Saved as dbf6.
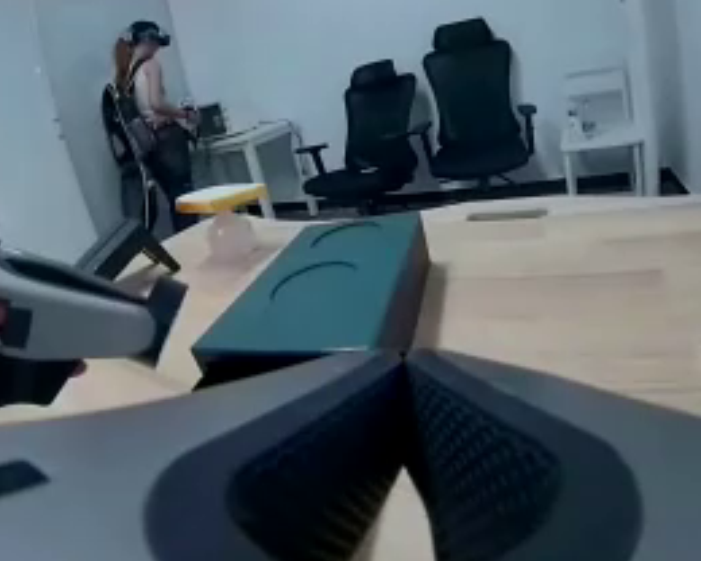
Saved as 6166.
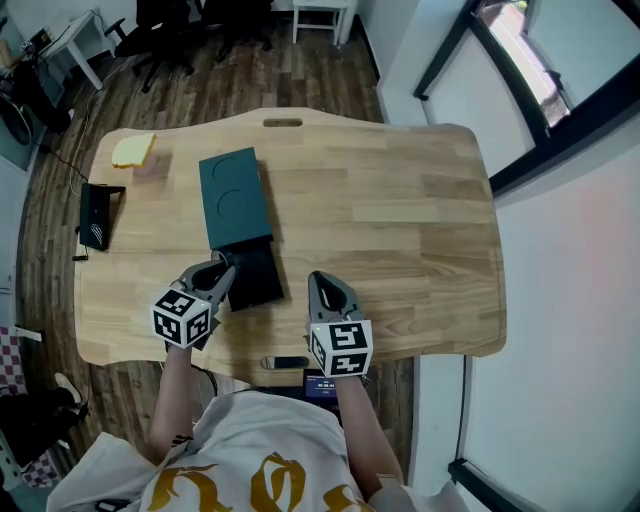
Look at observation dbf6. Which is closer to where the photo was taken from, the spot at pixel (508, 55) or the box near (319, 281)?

box near (319, 281)

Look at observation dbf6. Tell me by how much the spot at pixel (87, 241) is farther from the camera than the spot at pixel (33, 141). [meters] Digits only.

0.44

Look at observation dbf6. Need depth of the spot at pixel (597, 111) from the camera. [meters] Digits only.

1.89

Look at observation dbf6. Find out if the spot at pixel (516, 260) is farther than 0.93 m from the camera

No.

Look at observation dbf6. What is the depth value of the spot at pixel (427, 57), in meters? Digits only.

2.10

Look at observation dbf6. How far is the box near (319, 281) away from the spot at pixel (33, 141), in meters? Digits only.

2.73

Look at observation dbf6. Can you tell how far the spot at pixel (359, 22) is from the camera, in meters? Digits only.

2.26

